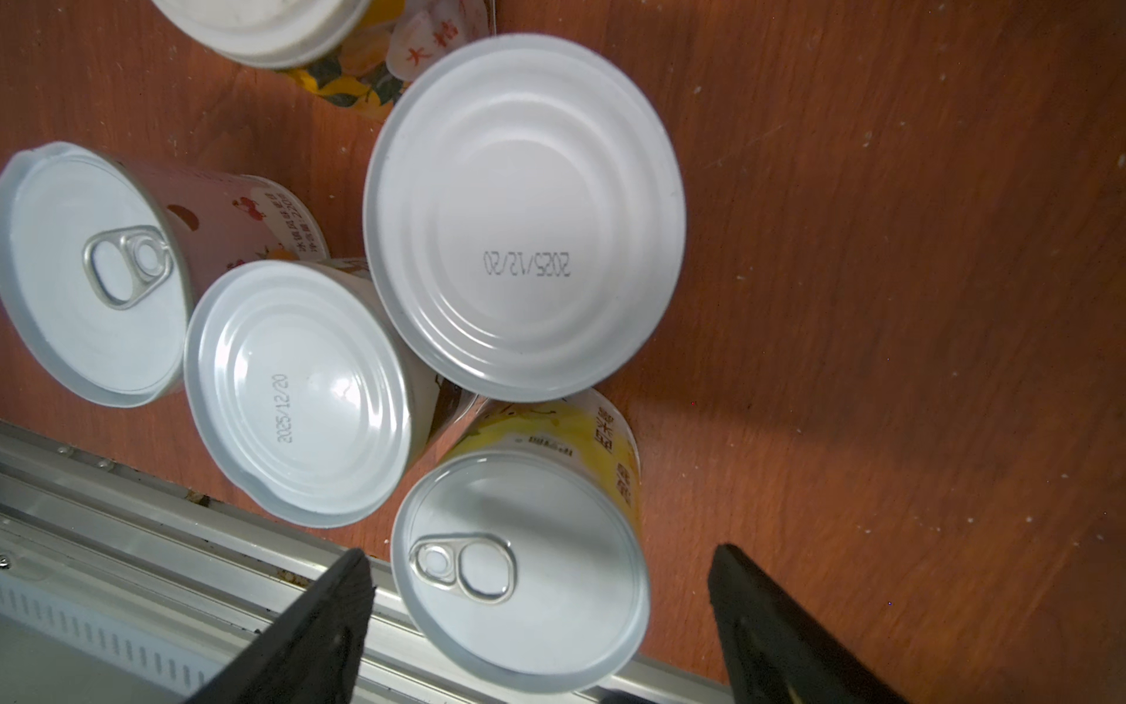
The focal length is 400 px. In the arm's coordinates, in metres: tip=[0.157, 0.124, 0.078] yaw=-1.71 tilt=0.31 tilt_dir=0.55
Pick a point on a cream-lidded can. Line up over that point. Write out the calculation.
Cream-lidded can: at (261, 30)
Spot straight below the gripper: (544, 532)
Offset right in the image ≈ -0.057 m
Offset up in the image ≈ 0.110 m
Image right, in the arm's axes = (cos(yaw), sin(yaw)) = (cos(-1.71), sin(-1.71)) = (-0.139, -0.990)
Image up, in the arm's axes = (-sin(yaw), cos(yaw)) = (0.990, -0.139)
Move = offset right · image right + offset up · image up = -0.057 · (-0.139, -0.990) + 0.110 · (0.990, -0.139) = (0.117, 0.041) m
New position = tip + move = (0.157, 0.124) + (0.117, 0.041) = (0.274, 0.165) m
Distance to move = √(0.117² + 0.041²) = 0.124 m
Lined up before moving (within 0.02 m)? 0.124 ≥ 0.02, so no
